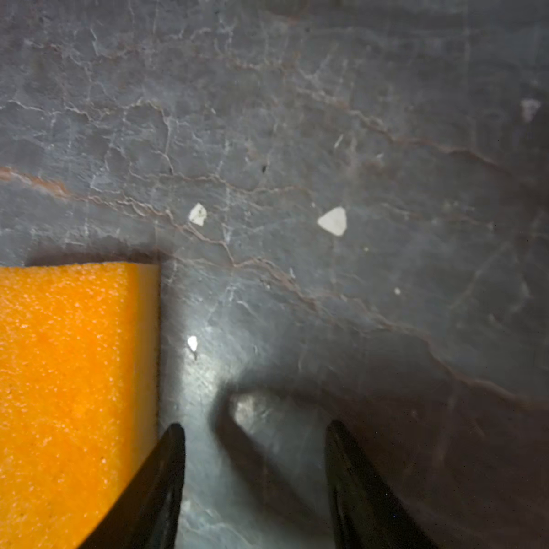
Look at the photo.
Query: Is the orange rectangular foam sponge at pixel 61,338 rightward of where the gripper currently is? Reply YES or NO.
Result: NO
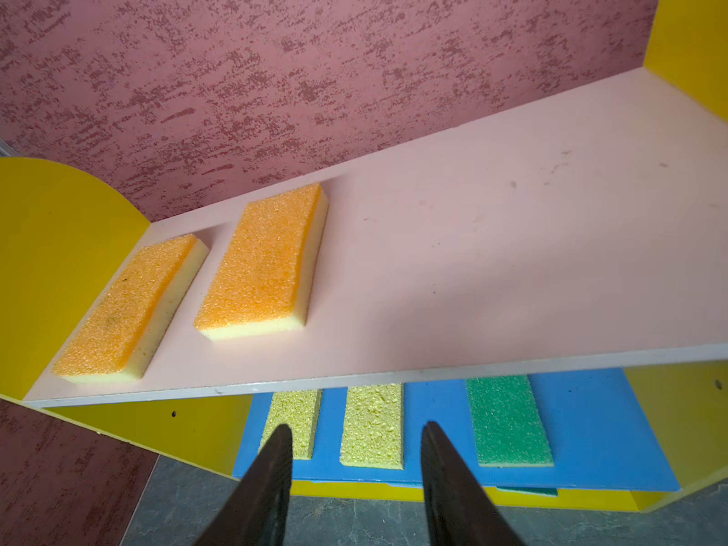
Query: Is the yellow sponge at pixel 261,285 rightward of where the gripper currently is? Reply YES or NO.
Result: NO
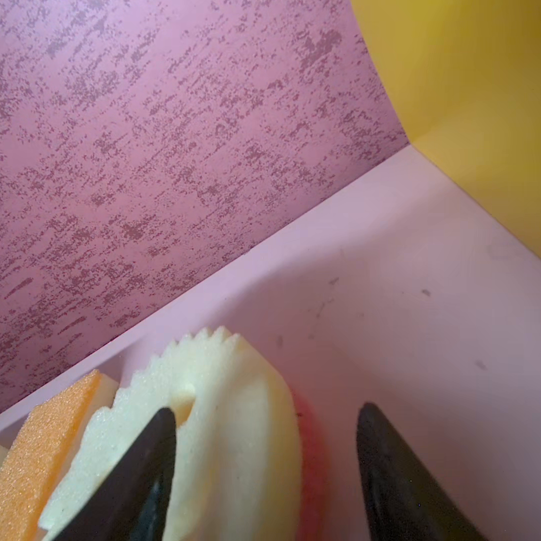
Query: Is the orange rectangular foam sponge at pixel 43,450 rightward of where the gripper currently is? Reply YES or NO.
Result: NO
